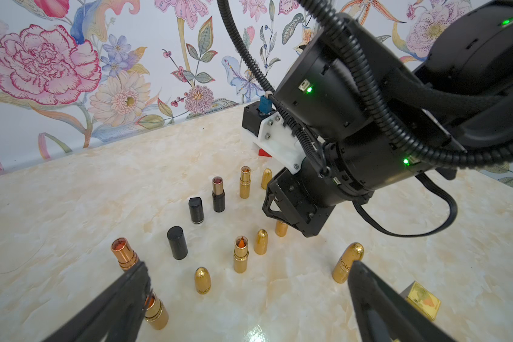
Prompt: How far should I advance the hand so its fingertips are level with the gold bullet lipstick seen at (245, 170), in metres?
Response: About 0.241 m, forward only.

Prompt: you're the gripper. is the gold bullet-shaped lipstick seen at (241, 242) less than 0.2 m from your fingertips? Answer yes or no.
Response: Yes.

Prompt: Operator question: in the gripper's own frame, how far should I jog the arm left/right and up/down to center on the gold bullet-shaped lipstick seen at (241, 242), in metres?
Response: Move 0.010 m left and 0.114 m down.

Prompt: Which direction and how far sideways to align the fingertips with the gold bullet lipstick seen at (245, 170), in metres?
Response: Around 0.008 m left.

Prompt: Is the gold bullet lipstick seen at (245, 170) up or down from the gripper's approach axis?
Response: Go down.

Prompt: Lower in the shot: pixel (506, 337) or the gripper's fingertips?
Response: In the shot, pixel (506, 337) appears lower than the gripper's fingertips.

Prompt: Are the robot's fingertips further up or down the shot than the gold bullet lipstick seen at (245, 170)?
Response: In the shot, the robot's fingertips appear further down.

